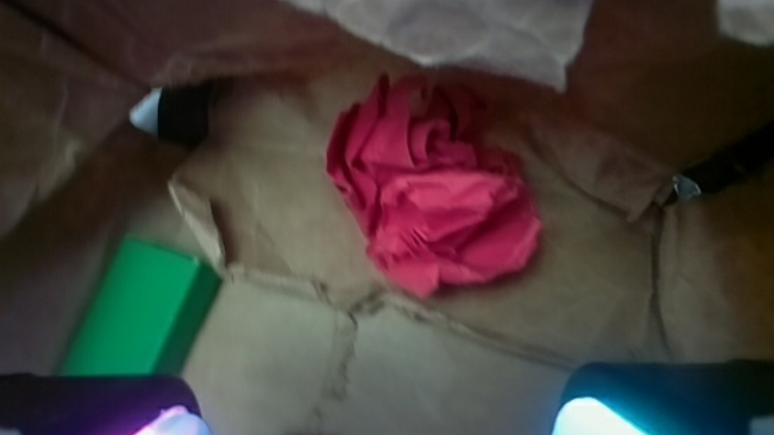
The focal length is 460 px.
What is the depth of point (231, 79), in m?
0.150
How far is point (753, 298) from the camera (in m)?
0.108
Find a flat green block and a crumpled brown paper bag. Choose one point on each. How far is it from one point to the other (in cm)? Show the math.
Flat green block: pixel (134, 309), depth: about 13.4 cm
Crumpled brown paper bag: pixel (435, 350), depth: about 13.4 cm
Gap across the image: about 8.9 cm
Depth gap = 13.4 - 13.4 = 0.0 cm
Straight-line distance = sqrt(gap across the image^2 + depth gap^2) = sqrt(8.9^2 + 0.0^2) = 8.9 cm
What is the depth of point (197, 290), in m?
0.138
